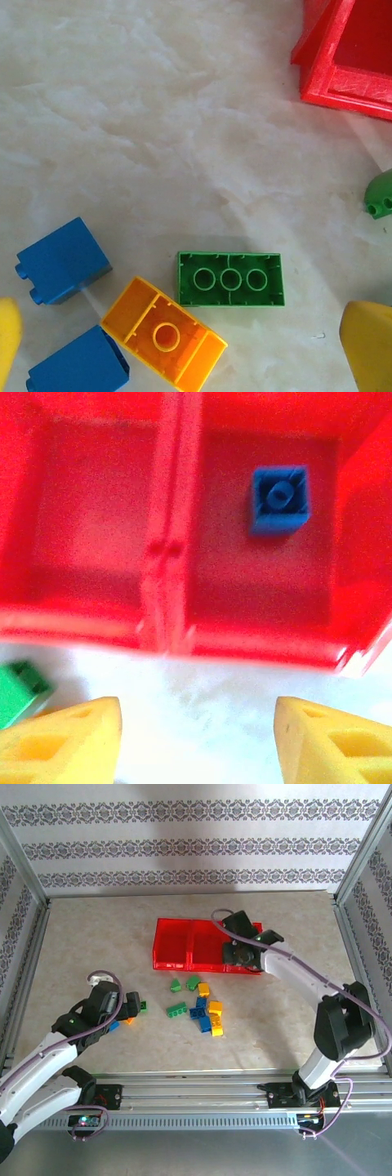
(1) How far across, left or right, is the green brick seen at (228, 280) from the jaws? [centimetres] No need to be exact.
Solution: Best guess: 3 cm to the right.
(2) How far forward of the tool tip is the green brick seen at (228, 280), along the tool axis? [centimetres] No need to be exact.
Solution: I'd say 9 cm.
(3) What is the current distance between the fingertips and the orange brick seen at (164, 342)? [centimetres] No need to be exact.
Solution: Distance is 8 cm.
